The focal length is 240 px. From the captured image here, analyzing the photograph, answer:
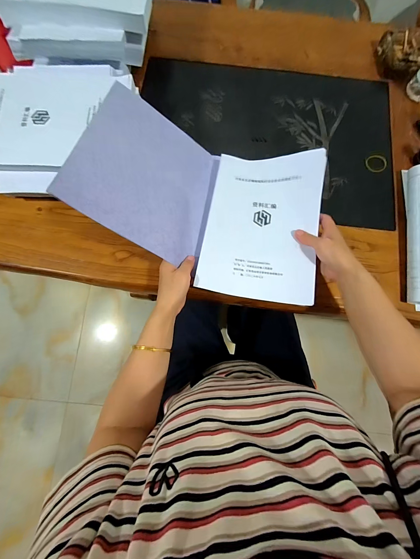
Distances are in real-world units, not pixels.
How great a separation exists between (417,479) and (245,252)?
0.35 metres

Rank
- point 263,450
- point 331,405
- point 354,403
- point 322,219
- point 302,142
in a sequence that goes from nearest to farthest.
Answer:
point 263,450
point 331,405
point 322,219
point 302,142
point 354,403

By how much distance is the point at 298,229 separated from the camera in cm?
45.5

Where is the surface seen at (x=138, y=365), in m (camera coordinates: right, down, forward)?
(-0.109, 0.131, 0.367)

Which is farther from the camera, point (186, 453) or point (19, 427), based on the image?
point (19, 427)

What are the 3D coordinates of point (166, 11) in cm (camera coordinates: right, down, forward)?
(-11.3, -70.1, 62.9)

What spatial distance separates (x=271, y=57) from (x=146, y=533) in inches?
34.98

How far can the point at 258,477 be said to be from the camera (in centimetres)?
20.0

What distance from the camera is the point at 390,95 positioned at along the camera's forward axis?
0.59 metres

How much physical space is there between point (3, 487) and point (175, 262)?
147.5cm

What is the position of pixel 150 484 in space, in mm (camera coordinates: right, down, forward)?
(-52, 180, 210)

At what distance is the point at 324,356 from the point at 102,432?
1141mm

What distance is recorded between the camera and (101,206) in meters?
0.36

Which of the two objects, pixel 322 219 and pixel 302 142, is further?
pixel 302 142

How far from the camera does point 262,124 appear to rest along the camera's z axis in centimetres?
57.6

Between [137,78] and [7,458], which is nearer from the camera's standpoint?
[137,78]

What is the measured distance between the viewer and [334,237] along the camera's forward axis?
1.369 ft

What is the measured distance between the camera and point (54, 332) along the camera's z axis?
116.9 centimetres

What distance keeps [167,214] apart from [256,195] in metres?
0.19

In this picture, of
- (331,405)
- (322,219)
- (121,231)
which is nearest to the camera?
(331,405)

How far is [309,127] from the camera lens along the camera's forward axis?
582 millimetres

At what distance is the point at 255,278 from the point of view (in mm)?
441

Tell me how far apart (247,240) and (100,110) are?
1.112 ft
